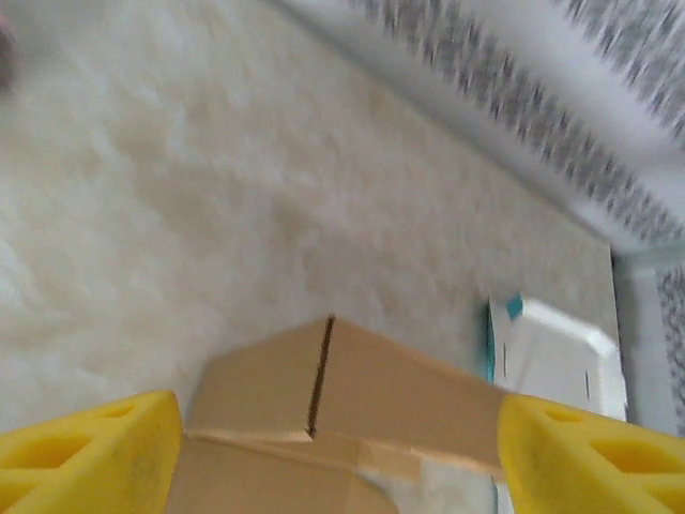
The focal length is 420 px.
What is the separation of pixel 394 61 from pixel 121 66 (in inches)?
11.81

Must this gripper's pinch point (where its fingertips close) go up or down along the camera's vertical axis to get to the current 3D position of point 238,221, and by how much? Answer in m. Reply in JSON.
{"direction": "up", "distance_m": 0.066}

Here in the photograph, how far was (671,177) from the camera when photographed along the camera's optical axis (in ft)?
1.931

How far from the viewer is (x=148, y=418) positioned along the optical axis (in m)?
0.080

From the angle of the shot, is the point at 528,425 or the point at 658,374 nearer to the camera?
the point at 528,425

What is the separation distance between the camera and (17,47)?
0.907 ft

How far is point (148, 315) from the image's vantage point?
0.285 metres

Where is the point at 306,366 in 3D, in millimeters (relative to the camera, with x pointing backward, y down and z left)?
(-185, 47, 13)

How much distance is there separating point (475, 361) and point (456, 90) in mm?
323

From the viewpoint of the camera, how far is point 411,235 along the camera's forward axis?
1.491ft

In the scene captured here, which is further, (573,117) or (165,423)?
(573,117)

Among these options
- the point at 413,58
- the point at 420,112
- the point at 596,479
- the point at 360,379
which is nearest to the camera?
the point at 596,479

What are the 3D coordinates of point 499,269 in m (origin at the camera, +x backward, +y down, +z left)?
(-0.535, 0.011, -0.208)

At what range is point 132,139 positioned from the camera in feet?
1.003

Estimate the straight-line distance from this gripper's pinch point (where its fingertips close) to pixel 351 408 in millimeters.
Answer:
91

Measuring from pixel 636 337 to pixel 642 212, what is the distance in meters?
0.227

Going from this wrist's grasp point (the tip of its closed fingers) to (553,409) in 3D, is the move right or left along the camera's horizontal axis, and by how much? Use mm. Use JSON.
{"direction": "right", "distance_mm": 42}

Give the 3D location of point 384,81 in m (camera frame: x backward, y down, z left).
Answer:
(-0.510, -0.217, -0.060)

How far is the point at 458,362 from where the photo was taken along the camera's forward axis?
45.1cm

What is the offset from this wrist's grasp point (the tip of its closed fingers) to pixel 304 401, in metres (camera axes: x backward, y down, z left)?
(-0.081, 0.024, 0.014)

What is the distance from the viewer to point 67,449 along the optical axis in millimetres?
72

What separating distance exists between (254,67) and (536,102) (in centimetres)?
34.4

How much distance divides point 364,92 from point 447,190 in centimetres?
15.2

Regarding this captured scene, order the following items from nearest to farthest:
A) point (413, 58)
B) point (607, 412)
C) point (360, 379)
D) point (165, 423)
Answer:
1. point (165, 423)
2. point (360, 379)
3. point (413, 58)
4. point (607, 412)

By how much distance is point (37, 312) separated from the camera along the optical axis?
0.250 m

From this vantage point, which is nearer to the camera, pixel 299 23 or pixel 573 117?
pixel 299 23

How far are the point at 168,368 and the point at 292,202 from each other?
0.171 m
